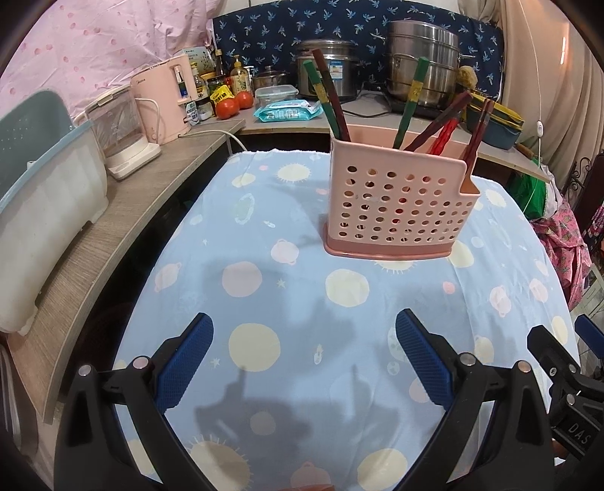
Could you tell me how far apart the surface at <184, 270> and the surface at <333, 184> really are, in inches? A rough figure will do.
Approx. 8 in.

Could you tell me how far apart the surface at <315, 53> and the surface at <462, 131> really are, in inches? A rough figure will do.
Approx. 30 in.

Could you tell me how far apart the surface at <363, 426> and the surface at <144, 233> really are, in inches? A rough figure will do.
Approx. 16 in.

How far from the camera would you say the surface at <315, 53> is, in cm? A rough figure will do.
Approx. 13 cm.

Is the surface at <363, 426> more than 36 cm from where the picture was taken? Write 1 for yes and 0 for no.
0

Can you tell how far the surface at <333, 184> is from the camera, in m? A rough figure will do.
Approx. 0.23 m.

